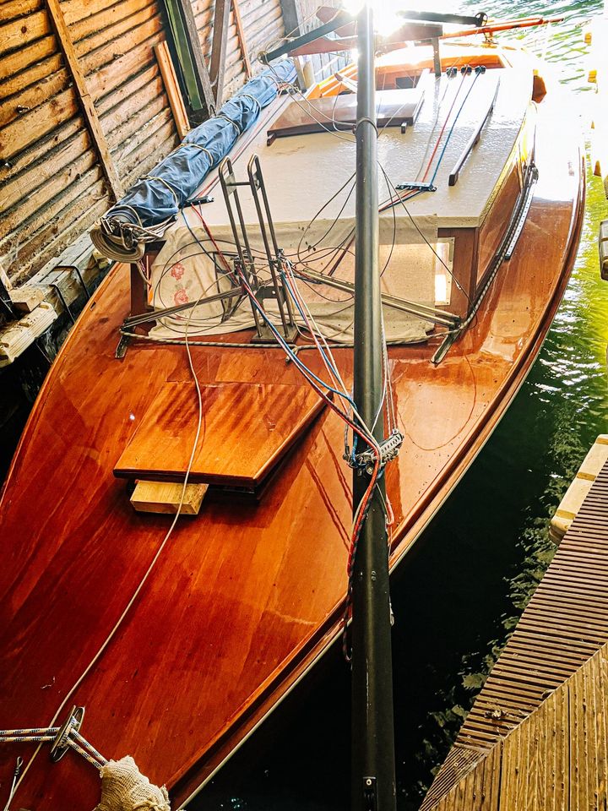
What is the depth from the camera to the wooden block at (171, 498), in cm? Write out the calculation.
Edge pixels: (130, 496), (203, 500)
Actual size across the line of sight ≈ 34.7 cm
Size in pixels = sqrt((203 - 130)^2 + (500 - 496)^2) = 73 px
Focal length ≈ 620 px
Depth = focal length * actual size / size in pixels = 620 * 34.7 / 73 = 294.7 cm
